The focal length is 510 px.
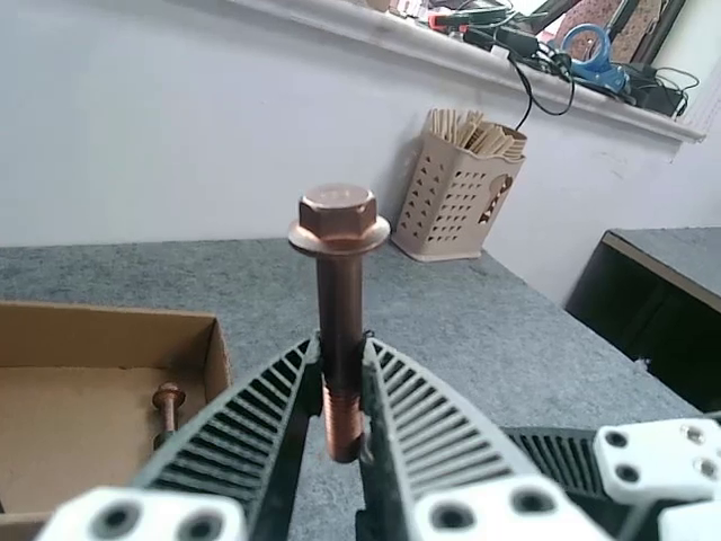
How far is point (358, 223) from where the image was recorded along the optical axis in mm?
98

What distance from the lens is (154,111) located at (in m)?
0.429

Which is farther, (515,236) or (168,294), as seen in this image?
(515,236)

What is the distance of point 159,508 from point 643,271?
1025mm

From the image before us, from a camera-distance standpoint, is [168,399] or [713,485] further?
[168,399]

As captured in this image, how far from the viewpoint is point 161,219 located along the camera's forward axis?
49.3 cm

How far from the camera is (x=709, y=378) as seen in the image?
949mm

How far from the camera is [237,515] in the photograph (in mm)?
73

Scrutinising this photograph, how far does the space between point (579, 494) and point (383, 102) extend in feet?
1.534

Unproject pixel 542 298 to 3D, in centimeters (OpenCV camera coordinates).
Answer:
(24.7, 3.9, 69.2)

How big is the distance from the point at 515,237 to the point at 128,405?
604 millimetres

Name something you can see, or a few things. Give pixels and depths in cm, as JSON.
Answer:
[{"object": "dark table", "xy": [665, 293], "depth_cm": 92.9}, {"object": "copper bolt", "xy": [339, 304], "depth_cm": 10.8}, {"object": "beige slotted holder", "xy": [462, 203], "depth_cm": 60.4}]

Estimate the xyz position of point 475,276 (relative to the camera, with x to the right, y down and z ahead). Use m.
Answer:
(0.155, 0.010, 0.684)

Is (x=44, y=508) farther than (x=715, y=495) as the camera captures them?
Yes

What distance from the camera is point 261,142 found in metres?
0.497

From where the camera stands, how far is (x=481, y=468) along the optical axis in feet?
0.274

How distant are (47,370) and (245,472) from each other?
30.7 cm

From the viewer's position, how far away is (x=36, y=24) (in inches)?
13.84
